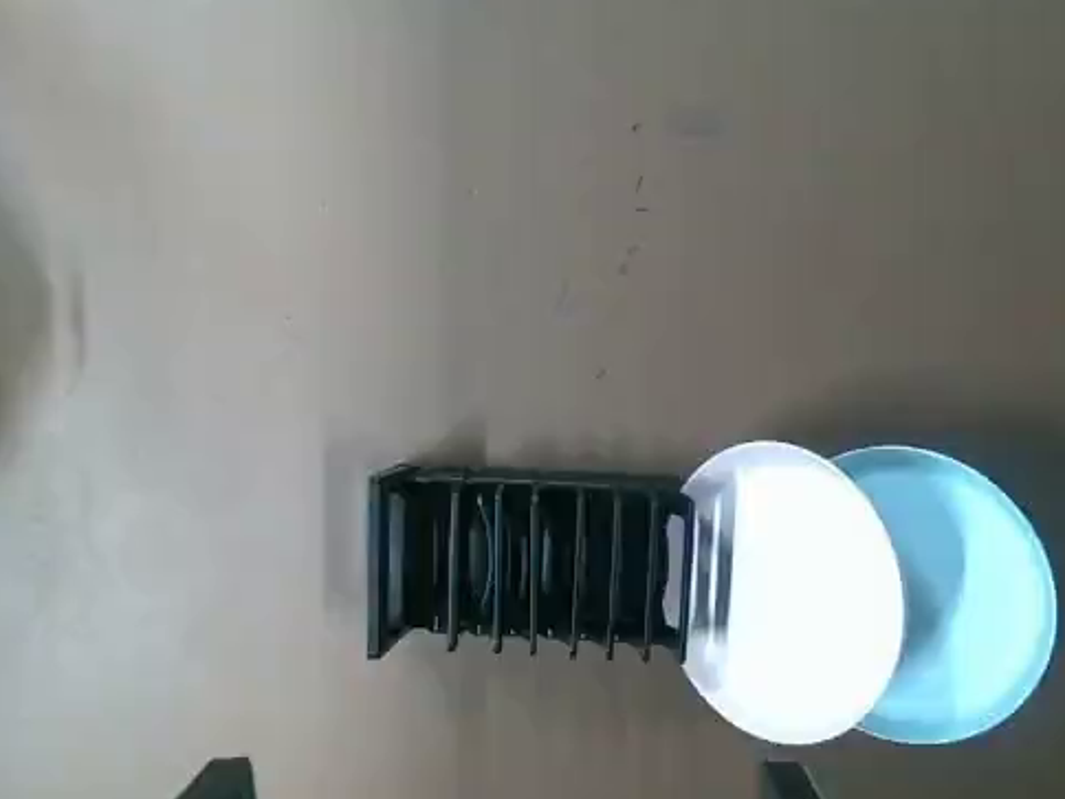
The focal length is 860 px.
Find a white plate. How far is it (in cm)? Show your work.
Pixel: (793, 593)
Edge pixels: (794, 447), (794, 742)
Size in pixels = 742 − 447 = 295 px
Physical size ≈ 17.9 cm
Distance from the camera = focal length × physical size / size in pixels = 860 × 17.9 / 295 = 52.2 cm
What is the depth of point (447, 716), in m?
0.631
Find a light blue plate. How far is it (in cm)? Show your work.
Pixel: (980, 586)
Edge pixels: (938, 454), (966, 739)
Size in pixels = √((966 − 938)² + (739 − 454)²) = 286 px
Physical size ≈ 17.2 cm
Distance from the camera = focal length × physical size / size in pixels = 860 × 17.2 / 286 = 51.7 cm
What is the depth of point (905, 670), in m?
0.543
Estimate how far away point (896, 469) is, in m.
0.543
